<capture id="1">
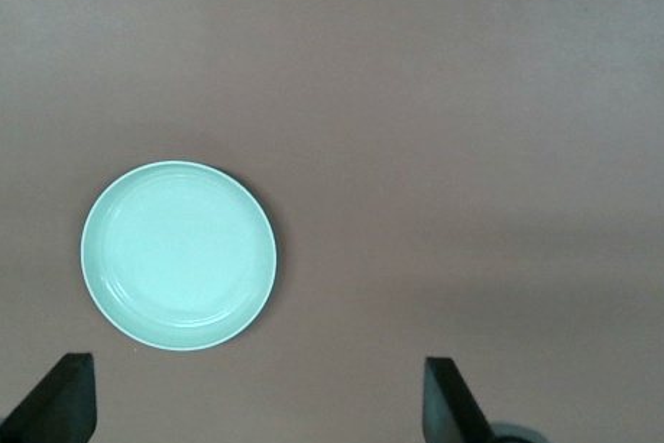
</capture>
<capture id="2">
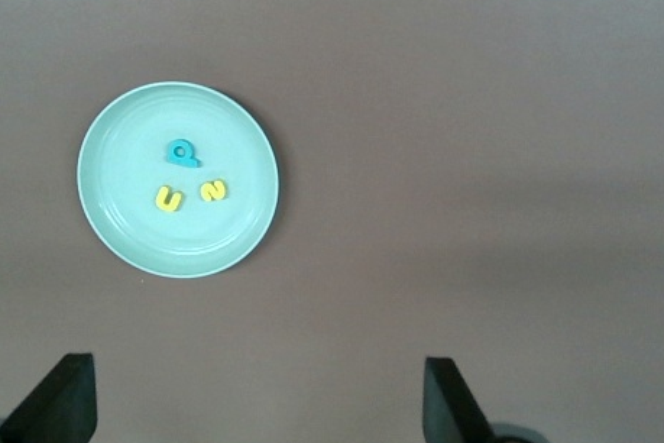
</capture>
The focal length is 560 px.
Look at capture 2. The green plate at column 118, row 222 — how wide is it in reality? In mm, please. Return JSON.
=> {"result_mm": 199}
